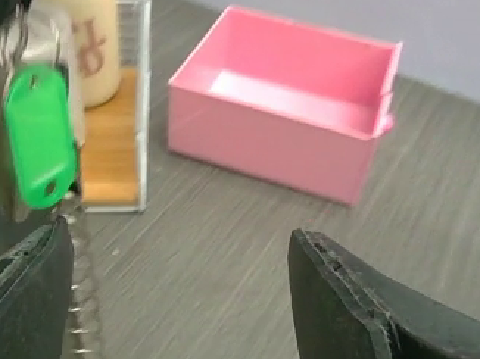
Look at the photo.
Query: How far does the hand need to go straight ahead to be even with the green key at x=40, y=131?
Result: 3.9 cm
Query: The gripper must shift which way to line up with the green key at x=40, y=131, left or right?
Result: Left
